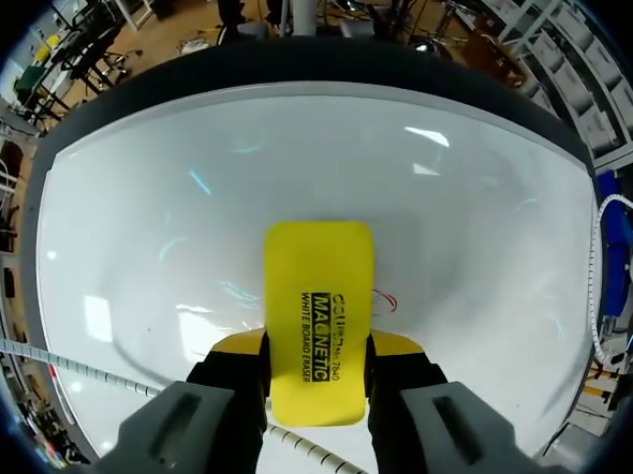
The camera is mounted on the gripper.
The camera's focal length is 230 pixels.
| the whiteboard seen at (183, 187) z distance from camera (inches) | 5.0 |
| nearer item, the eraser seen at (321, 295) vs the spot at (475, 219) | eraser seen at (321, 295) |
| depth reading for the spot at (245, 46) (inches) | 5.7 |
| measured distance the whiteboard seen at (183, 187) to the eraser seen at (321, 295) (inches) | 4.4 |
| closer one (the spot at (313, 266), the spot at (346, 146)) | spot at (313, 266) |
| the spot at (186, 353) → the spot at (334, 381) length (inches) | 3.9 |
